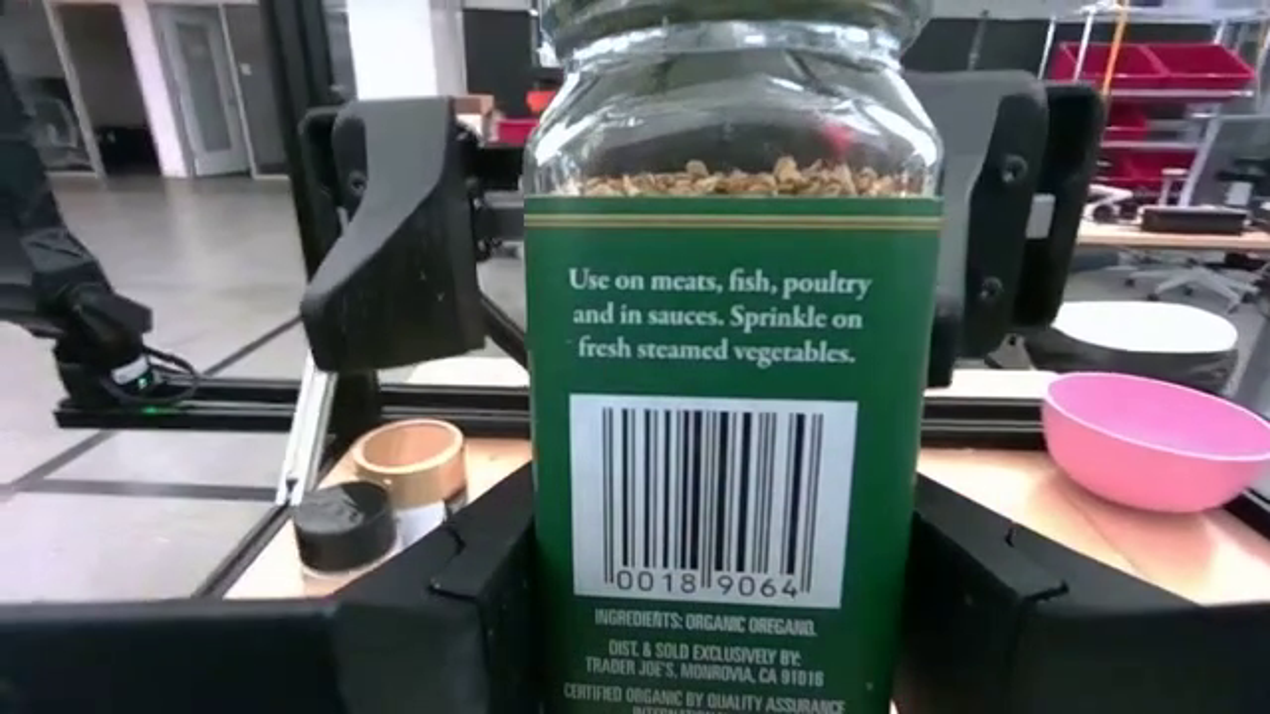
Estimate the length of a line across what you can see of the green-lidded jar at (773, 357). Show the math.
Actual size ≈ 4.2 cm
Opposite edges: (532, 357), (925, 357)
Size in the image = 925 - 532 = 393 px
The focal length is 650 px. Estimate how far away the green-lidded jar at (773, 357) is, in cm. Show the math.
Distance = focal length * actual size / size in the image = 650 * 4.2 / 393 = 6.9 cm
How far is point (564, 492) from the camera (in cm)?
7.2
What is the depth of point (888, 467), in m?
0.069
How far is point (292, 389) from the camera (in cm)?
62.6
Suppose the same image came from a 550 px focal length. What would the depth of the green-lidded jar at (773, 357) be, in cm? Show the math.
Distance = focal length * actual size / size in the image = 550 * 4.2 / 393 = 5.9 cm
